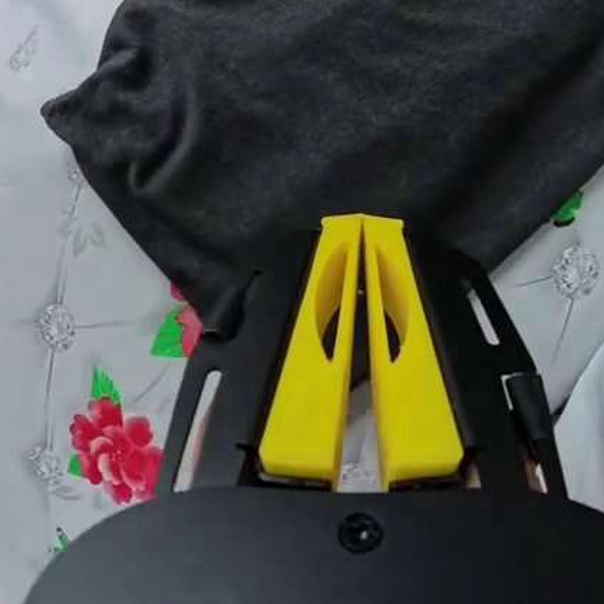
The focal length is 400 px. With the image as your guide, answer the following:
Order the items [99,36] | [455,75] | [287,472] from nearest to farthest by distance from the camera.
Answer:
1. [287,472]
2. [455,75]
3. [99,36]

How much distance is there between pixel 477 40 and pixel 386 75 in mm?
67

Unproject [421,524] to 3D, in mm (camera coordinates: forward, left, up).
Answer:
(52, -15, -32)

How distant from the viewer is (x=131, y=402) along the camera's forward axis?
27.7 centimetres

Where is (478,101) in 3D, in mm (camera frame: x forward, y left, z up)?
(204, -104, 119)

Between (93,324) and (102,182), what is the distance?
10.1cm

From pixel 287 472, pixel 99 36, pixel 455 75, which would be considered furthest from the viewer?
pixel 99 36

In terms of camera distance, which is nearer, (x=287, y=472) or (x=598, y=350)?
(x=287, y=472)

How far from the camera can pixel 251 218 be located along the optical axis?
230 millimetres

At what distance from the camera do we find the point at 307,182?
0.729 ft

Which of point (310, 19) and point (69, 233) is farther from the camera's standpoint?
point (69, 233)

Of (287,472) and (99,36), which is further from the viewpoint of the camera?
(99,36)

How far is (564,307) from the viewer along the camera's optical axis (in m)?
0.226

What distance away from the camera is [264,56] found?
22.5cm

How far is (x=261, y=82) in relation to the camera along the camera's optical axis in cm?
22.6

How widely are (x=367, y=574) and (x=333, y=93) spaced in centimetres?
23.5

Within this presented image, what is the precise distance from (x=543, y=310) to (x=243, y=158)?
0.211 meters

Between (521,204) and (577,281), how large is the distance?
0.221 ft

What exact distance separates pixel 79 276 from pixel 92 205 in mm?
51

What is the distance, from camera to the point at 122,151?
0.780ft

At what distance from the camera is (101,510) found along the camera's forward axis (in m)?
0.288

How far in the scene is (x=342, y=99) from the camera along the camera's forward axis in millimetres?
218

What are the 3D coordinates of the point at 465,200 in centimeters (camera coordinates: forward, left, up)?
(21.8, -9.6, 5.8)
